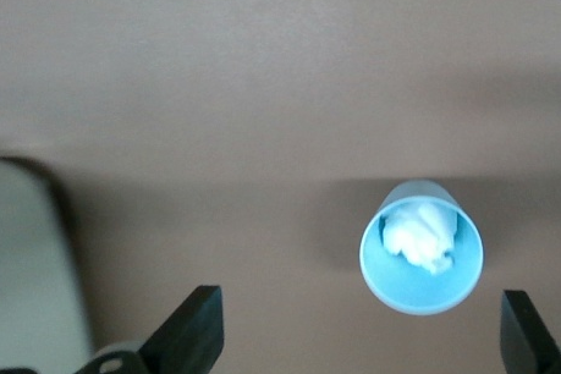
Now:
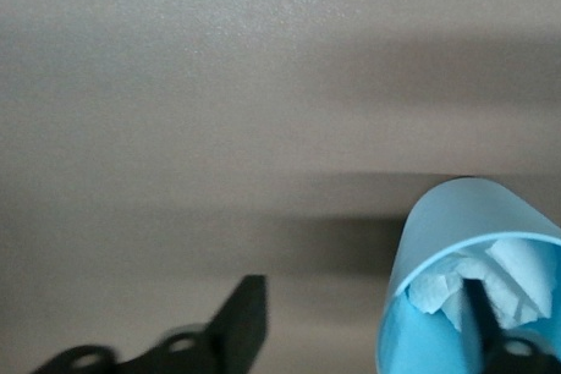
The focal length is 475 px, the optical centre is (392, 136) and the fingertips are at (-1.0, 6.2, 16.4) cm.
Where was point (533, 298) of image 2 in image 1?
[443, 238]
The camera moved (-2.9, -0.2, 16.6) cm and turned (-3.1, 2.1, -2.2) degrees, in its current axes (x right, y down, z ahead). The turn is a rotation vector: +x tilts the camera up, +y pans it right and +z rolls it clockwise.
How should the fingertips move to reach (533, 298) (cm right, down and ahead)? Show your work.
In image 1: (443, 238)
Lens distortion: small
Corrected for the turn = (443, 238) rotated by (3.1, -2.1, 2.2) degrees = (422, 213)
Parallax in x = 422 − 533 = -111 px
Pixels from centre = 422 − 392 = 30 px
Depth = (focal length × move right − pixels from centre × move ahead) ÷ parallax = (475 × (-2.9) − 30 × 16.6) ÷ (-111) = (-1377.5 − 498) ÷ (-111) = -1875.5 ÷ (-111) = 16.9 cm
Right of the camera = (x − centre x) × depth ÷ focal length = (533 − 392) × 16.9 ÷ 475 = 5.0 cm
Down from the camera = (y − centre y) × depth ÷ focal length = (298 − 136) × 16.9 ÷ 475 = 5.8 cm
Offset = (right, down, depth) − fingertips = (5.0, 5.8, 16.9) − (-1.0, 6.2, 16.4) = (6.0, -0.4, 0.5) cm
Between the fingers? no
